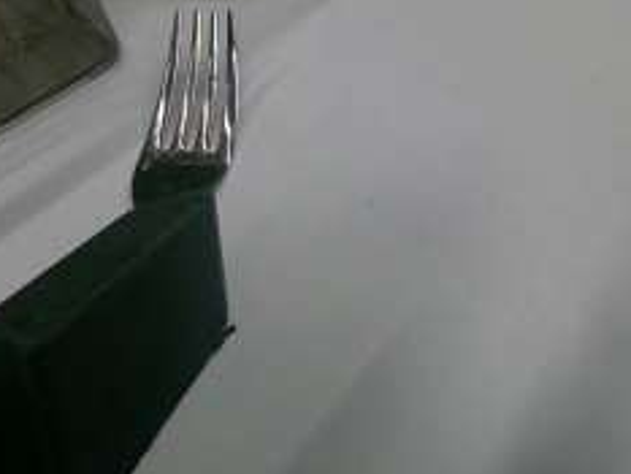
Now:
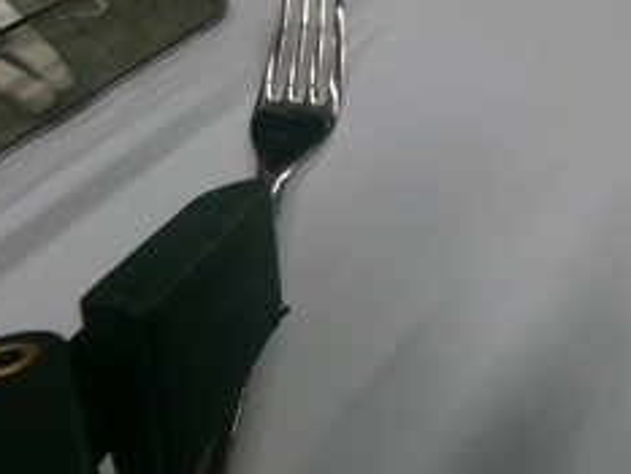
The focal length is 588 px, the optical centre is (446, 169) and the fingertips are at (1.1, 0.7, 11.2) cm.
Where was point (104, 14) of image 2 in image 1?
out of view
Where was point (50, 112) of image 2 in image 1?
out of view
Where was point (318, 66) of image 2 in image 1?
[209, 113]
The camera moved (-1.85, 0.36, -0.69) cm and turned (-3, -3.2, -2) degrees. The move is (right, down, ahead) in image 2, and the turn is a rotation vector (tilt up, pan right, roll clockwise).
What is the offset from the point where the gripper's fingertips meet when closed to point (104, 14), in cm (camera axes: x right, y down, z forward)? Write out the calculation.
Match in image 1: out of view, so can't triangulate
Depth ≈ 15.7 cm
Right of the camera = (x − centre x) × depth ÷ focal length = (104 − 446) × 15.7 ÷ 588 = -9.1 cm
Down from the camera = (y − centre y) × depth ÷ focal length = (14 − 169) × 15.7 ÷ 588 = -4.1 cm
From the fingertips = (right, down, depth) − fingertips = (-9.1, -4.1, 15.7) − (1.1, 0.7, 11.2) = (-10.2, -4.8, 4.5) cm
Between the fingers? no
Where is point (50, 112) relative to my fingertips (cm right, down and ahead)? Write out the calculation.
Match in image 1: out of view, so can't triangulate
Depth ≈ 15.9 cm
Right of the camera = (x − centre x) × depth ÷ focal length = (50 − 446) × 15.9 ÷ 588 = -10.7 cm
Down from the camera = (y − centre y) × depth ÷ focal length = (112 − 169) × 15.9 ÷ 588 = -1.5 cm
From the fingertips = (right, down, depth) − fingertips = (-10.7, -1.5, 15.9) − (1.1, 0.7, 11.2) = (-11.8, -2.2, 4.7) cm
Between the fingers? no
